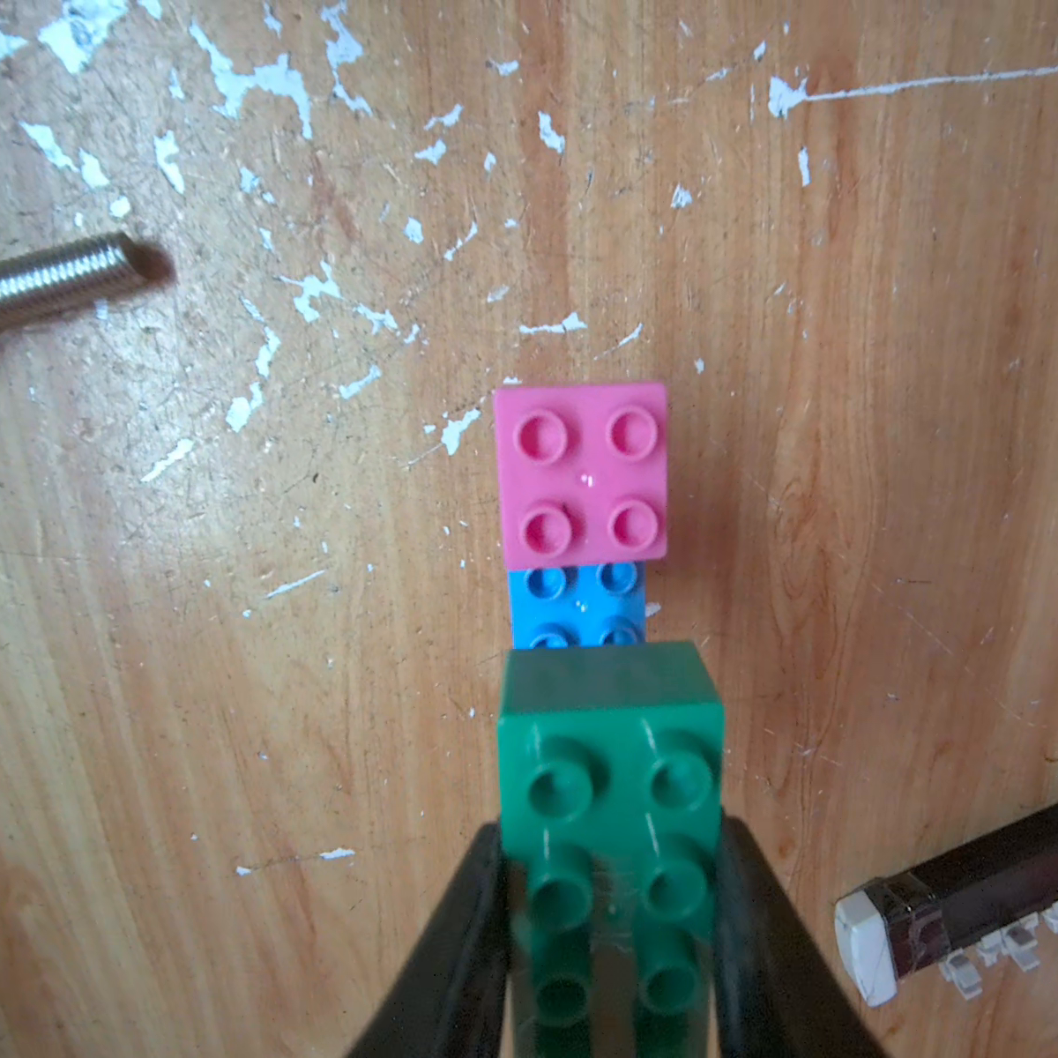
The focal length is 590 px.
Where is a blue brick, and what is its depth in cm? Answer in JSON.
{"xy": [574, 604], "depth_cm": 10.4}
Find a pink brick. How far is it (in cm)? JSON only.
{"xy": [580, 438], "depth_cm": 9.4}
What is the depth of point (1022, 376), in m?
0.23
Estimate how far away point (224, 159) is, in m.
0.17
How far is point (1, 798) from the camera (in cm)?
20.2
